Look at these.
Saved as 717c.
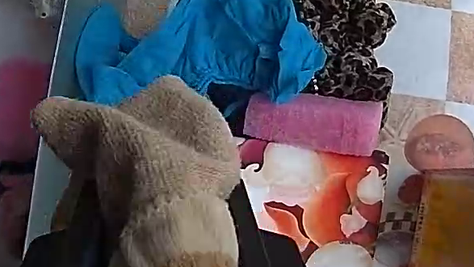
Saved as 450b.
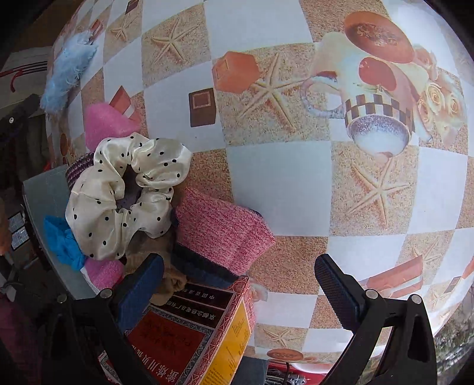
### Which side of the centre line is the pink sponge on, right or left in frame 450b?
left

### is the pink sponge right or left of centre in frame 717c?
right

